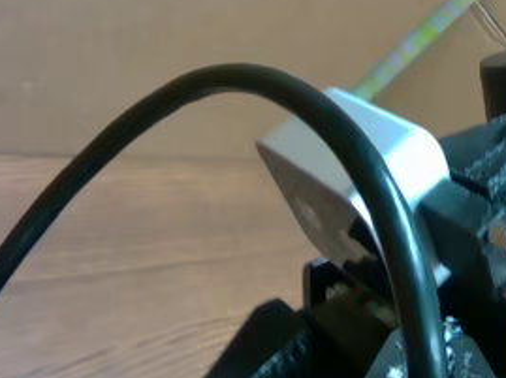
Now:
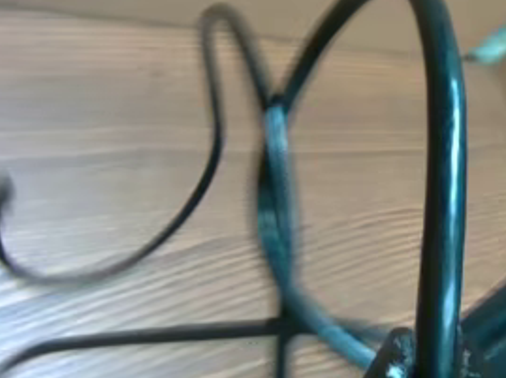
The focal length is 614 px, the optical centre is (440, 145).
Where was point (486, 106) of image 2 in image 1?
hidden
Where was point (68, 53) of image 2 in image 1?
out of view
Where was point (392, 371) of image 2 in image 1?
on the gripper
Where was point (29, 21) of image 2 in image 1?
out of view
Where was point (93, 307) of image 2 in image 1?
out of view
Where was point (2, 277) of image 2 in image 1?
out of view
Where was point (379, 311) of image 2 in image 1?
out of view
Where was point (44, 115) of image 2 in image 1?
out of view
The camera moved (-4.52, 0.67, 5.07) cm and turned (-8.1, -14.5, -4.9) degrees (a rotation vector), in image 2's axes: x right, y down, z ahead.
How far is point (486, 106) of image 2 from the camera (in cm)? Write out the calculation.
In image 1: hidden, so can't triangulate
Estimated depth ≈ 104.1 cm
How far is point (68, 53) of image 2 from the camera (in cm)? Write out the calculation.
In image 1: out of view, so can't triangulate
Estimated depth ≈ 58.4 cm
